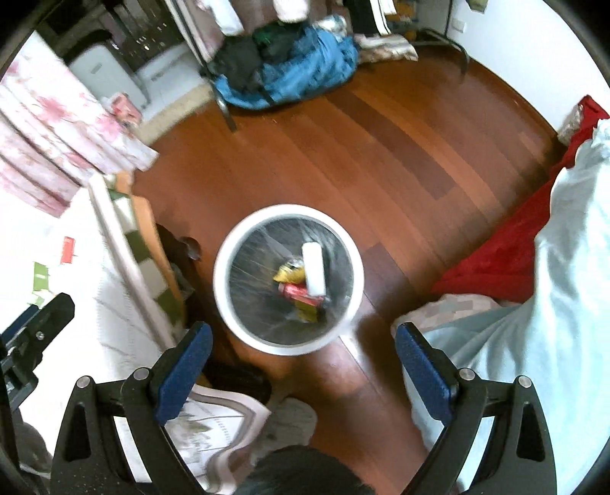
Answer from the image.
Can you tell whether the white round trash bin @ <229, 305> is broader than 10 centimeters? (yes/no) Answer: yes
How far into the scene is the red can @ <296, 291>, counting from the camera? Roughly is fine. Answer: 55 centimeters
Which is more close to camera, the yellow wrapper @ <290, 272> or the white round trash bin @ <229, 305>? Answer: the white round trash bin
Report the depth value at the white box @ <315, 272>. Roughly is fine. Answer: 50 centimeters
